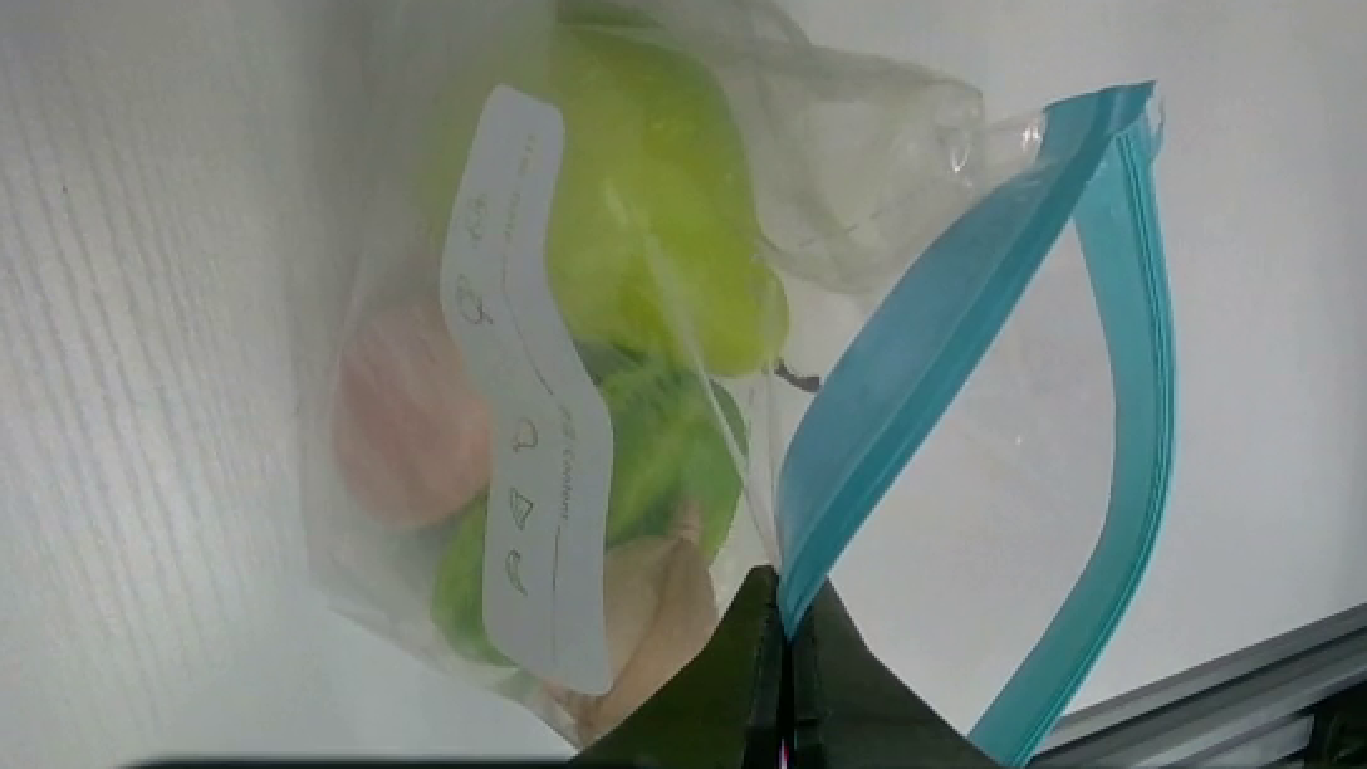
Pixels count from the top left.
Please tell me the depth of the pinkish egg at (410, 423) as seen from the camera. Approx. 254 mm
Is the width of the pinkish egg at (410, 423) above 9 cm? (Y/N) N
